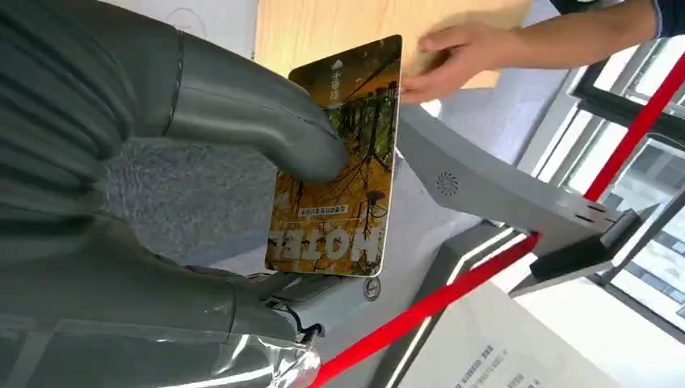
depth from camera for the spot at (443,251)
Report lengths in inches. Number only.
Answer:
130.3
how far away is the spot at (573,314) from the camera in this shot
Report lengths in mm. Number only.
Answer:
2791
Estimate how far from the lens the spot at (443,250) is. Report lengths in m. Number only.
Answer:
3.297
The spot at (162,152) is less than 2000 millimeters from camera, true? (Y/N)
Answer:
Y
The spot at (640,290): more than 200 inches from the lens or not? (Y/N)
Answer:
N
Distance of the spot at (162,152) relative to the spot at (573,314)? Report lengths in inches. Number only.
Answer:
124.1
